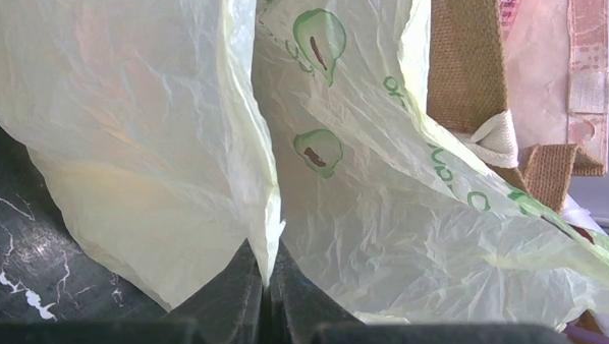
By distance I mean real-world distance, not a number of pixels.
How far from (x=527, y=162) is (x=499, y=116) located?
91mm

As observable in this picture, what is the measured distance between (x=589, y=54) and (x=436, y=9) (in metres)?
0.222

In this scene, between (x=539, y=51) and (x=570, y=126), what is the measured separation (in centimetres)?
8.0

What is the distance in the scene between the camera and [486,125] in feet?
0.910

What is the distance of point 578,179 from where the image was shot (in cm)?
78.6

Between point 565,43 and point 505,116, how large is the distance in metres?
0.213

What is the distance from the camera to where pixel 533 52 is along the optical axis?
17.10 inches

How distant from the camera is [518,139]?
0.425m

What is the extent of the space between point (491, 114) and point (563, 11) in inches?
8.64

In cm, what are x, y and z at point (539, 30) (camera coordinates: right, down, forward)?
(21.8, -13.2, 43.0)

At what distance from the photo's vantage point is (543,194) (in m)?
0.329

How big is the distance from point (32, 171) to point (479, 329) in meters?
0.351

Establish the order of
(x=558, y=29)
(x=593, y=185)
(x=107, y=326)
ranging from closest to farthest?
1. (x=107, y=326)
2. (x=558, y=29)
3. (x=593, y=185)

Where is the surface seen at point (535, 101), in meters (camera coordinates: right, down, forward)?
(0.214, -0.065, 0.428)

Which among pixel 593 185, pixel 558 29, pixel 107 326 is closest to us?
pixel 107 326

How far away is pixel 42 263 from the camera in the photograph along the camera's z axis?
0.317 meters

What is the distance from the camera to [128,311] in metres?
0.363

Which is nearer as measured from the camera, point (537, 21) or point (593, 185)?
point (537, 21)

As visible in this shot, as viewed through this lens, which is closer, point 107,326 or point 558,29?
point 107,326

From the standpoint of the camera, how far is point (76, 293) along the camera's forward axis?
33.4 cm

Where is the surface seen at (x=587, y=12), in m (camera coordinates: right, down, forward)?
(0.250, -0.141, 0.412)

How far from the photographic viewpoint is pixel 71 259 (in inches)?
13.05
